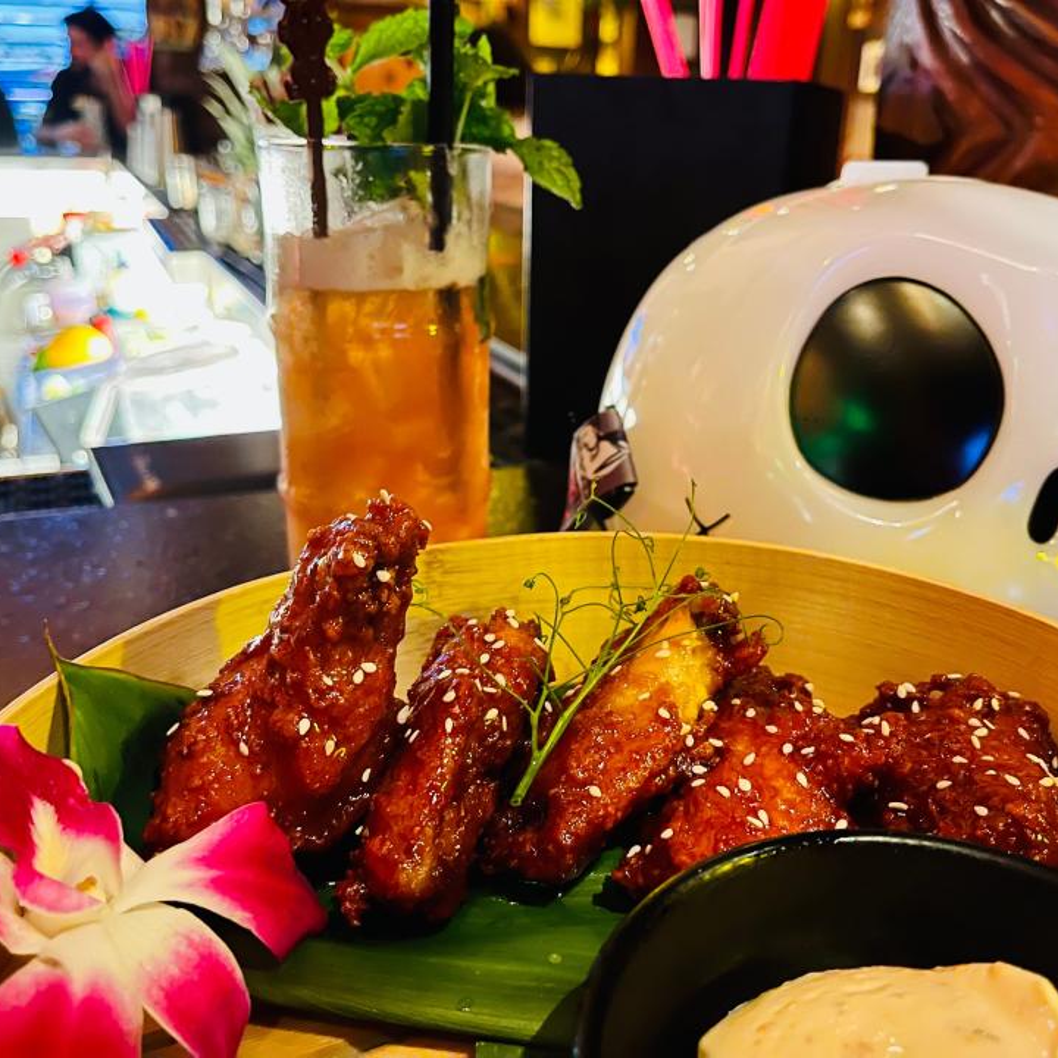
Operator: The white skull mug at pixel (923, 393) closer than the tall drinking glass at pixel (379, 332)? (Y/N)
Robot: Y
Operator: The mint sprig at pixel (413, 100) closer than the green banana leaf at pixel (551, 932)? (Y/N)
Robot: N
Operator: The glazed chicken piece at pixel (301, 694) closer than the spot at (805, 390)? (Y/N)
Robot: Y
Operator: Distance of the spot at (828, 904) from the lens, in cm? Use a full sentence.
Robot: From the lens, the spot at (828, 904) is about 25.3 cm away.
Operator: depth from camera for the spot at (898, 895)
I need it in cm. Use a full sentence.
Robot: Seen from the camera, the spot at (898, 895) lies at a depth of 25.3 cm.
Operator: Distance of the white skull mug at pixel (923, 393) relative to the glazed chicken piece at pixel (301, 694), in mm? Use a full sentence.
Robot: A string stretched from the glazed chicken piece at pixel (301, 694) to the white skull mug at pixel (923, 393) would measure 167 mm.
